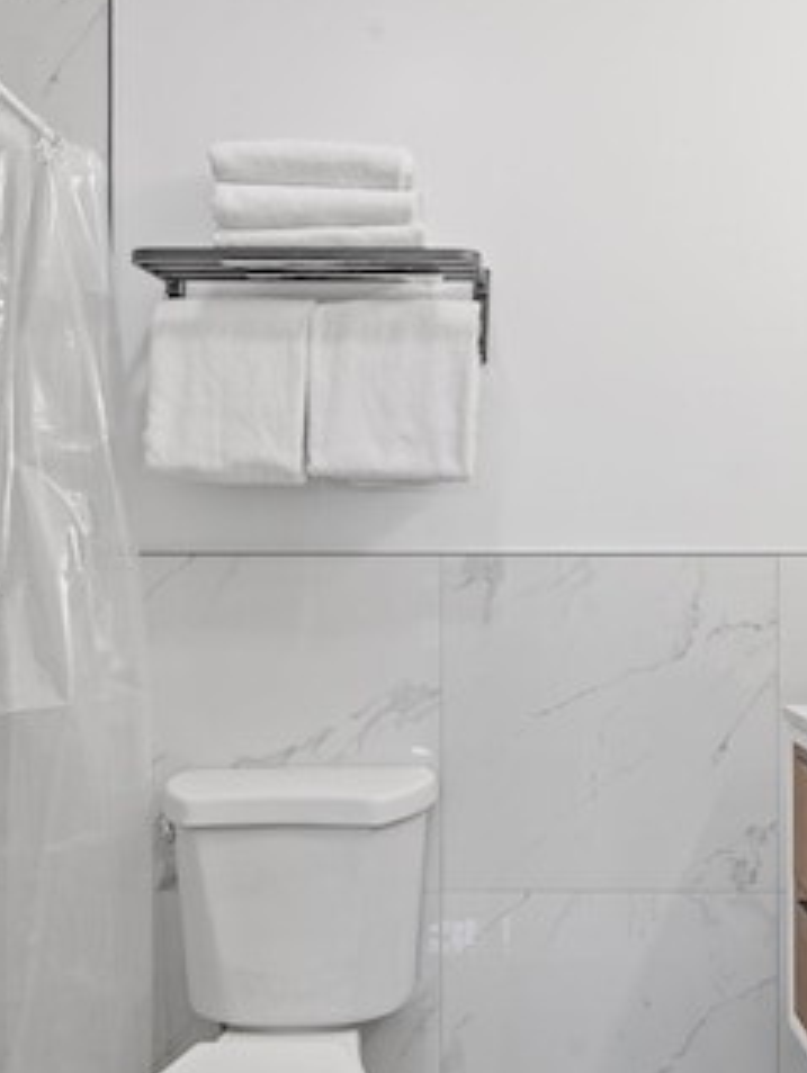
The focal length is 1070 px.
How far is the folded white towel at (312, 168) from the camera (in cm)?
158.8
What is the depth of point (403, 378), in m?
1.62
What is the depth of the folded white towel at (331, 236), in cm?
159.8
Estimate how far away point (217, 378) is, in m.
1.63
